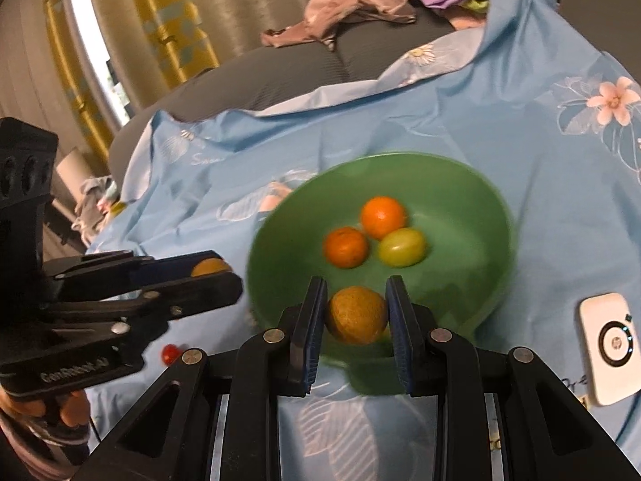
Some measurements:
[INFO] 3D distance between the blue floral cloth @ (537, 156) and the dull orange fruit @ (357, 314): 36 centimeters
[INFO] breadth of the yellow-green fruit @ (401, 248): 5 centimeters
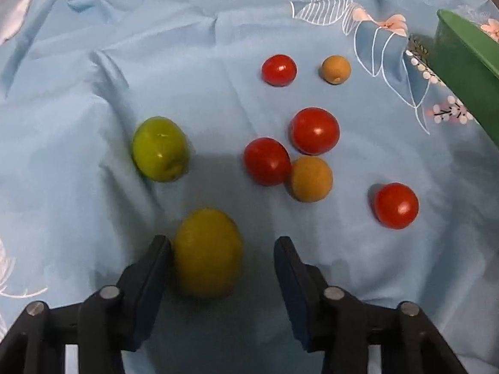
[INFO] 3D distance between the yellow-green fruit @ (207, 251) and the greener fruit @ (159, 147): 6 centimeters
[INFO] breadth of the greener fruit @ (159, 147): 3 centimeters
